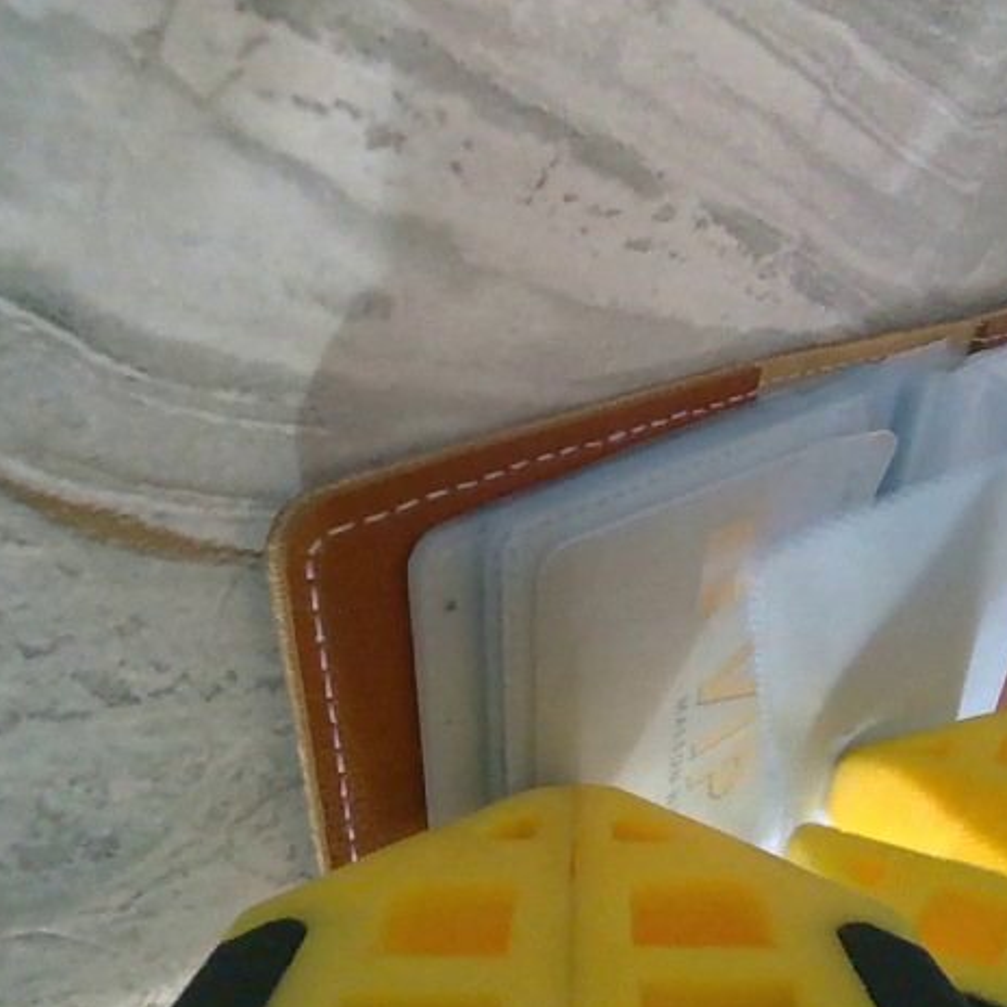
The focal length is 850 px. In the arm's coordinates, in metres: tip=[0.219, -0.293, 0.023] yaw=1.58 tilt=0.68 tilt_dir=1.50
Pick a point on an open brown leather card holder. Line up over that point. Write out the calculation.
Open brown leather card holder: at (357, 623)
Going straight down, the gripper lands at: (502, 769)
Error right in the picture ≈ -0.018 m
Error up in the picture ≈ 0.031 m
Picture right, in the arm's axes = (cos(yaw), sin(yaw)) = (cos(1.58), sin(1.58)) = (-0.009, 1.000)
Picture up, in the arm's axes = (-sin(yaw), cos(yaw)) = (-1.000, -0.009)
Move = error right * picture right + error up * picture up = -0.018 * (-0.009, 1.000) + 0.031 * (-1.000, -0.009) = (-0.031, -0.018) m
Target = tip + move = (0.219, -0.293) + (-0.031, -0.018) = (0.188, -0.311) m
Distance to move = sqrt((-0.031)^2 + (-0.018)^2) = 0.036 m
Lined up before moving (within 0.02 m)? 0.036 >= 0.02, so no
